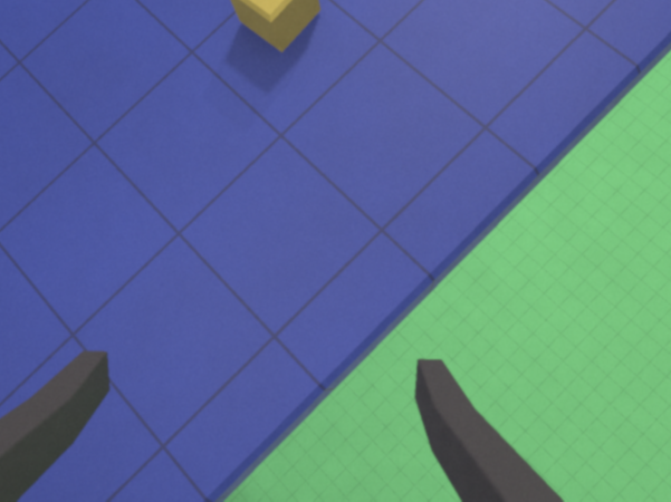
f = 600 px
[request] Distance of the cube from the gripper fingertips?
[reply] 106 millimetres
[request] Horizontal and vertical move so the jaws point at pixel column 357, row 124?
[reply] right by 24 millimetres, up by 48 millimetres
[request] Compute the distance from the fingertips to pixel column 220, row 445.
[reply] 48 millimetres
